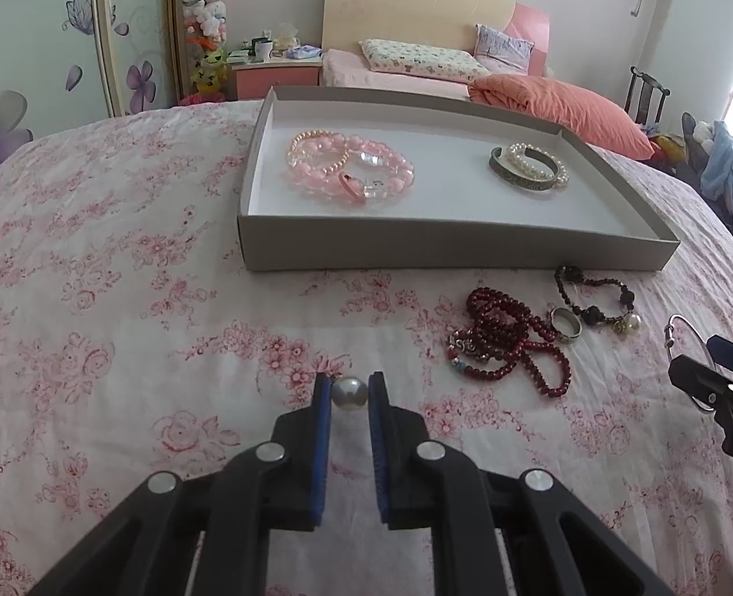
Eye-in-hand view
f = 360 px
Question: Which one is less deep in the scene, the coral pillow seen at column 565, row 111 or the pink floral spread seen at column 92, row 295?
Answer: Going with the pink floral spread.

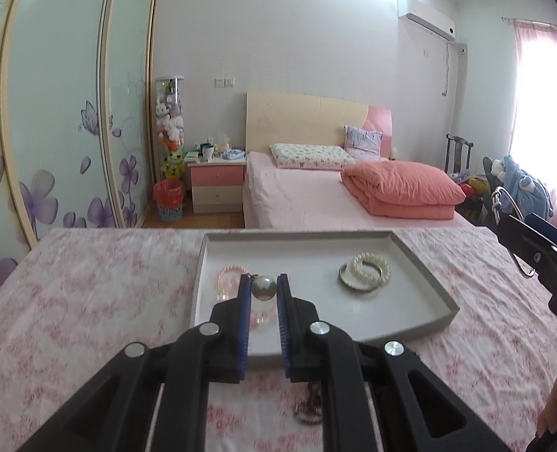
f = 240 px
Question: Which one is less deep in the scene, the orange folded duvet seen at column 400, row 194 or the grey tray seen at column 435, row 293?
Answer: Going with the grey tray.

